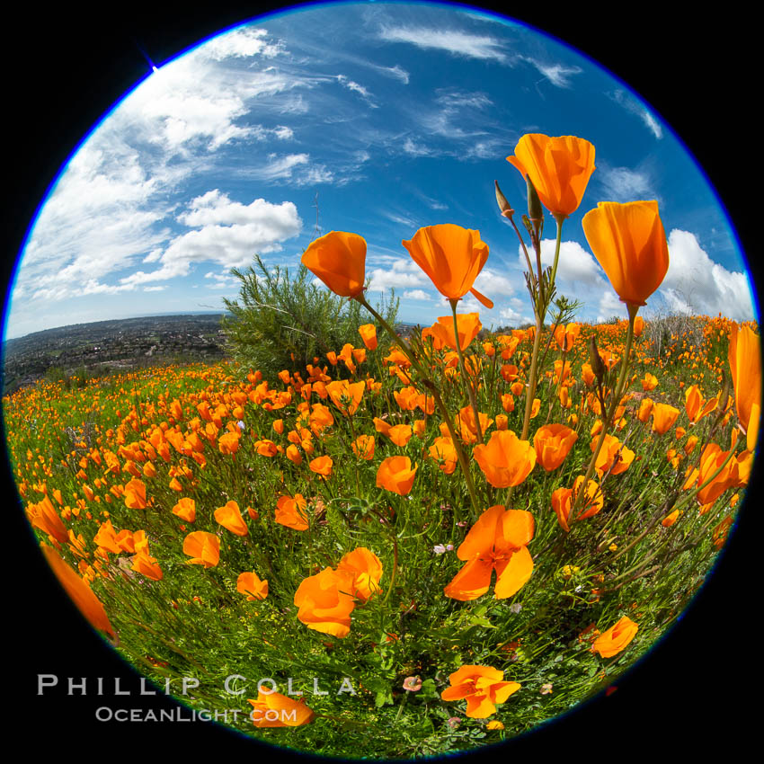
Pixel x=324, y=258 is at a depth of 194 millimeters.
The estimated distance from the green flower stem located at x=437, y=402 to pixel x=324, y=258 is 82 millimeters.
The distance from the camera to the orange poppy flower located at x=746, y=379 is 180 millimeters.
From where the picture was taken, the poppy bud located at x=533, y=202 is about 207 millimeters away.
